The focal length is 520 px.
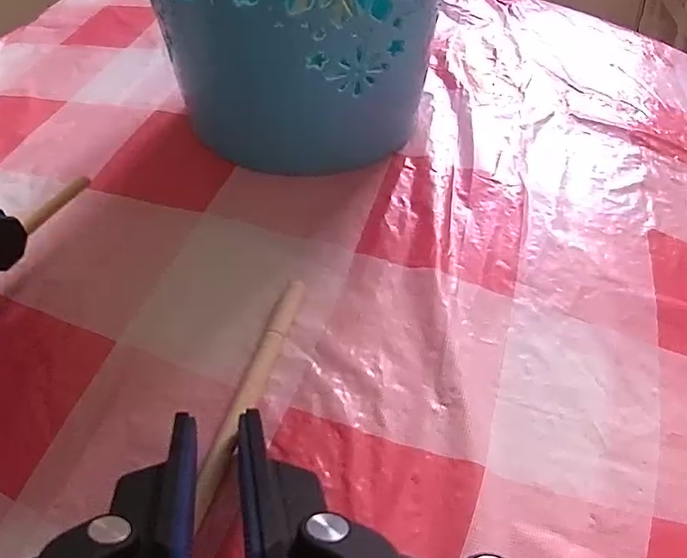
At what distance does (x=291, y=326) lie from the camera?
150 mm

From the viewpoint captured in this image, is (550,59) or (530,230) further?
(550,59)

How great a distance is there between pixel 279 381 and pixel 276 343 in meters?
0.012

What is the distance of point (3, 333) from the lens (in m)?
0.141

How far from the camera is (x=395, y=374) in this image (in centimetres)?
14.1

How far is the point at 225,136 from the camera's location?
0.186 meters

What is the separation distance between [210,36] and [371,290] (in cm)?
9.4

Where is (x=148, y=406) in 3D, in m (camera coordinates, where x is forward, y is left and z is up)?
(0.130, 0.052, -0.035)

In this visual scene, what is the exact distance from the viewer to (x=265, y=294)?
0.157 m

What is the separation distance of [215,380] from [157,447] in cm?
2.5

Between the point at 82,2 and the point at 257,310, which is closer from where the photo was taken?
the point at 257,310

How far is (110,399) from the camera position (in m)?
0.131

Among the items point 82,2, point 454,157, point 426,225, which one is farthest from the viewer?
point 82,2

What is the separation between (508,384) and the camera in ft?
0.460

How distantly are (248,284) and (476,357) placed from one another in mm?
73

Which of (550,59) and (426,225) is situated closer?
(426,225)

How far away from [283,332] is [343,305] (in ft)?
0.066

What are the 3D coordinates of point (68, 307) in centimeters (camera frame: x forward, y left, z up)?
(15.0, 8.8, -0.9)

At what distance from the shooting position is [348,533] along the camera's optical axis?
76mm

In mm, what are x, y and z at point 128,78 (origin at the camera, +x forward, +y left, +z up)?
(239, 107, 107)

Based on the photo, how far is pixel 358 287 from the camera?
16.0 cm

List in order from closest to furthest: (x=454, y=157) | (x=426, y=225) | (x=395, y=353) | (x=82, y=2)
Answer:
(x=395, y=353) → (x=426, y=225) → (x=454, y=157) → (x=82, y=2)

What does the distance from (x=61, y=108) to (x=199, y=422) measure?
187 millimetres
